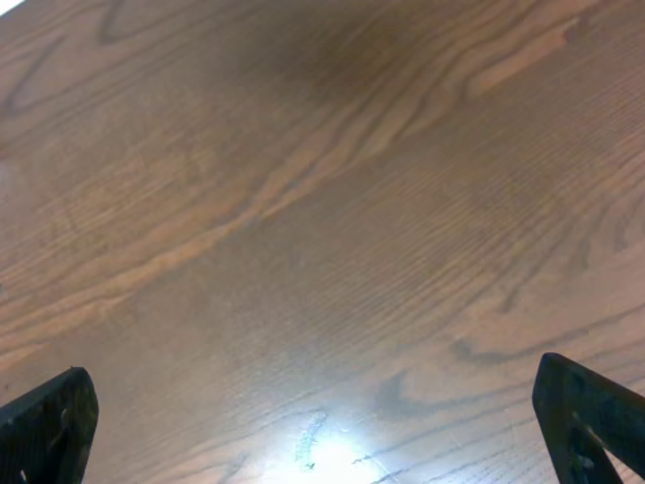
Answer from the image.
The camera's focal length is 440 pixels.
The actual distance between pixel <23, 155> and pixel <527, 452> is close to 55.8 cm.
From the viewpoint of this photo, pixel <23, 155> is 44.1 cm away.
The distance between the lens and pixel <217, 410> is 39.5 cm.
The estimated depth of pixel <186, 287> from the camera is 41.0 cm.
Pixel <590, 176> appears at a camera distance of 38.6 cm.
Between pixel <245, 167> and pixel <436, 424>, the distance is 28.8 cm.
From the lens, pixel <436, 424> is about 37.7 cm away.
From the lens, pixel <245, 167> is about 41.8 cm away.
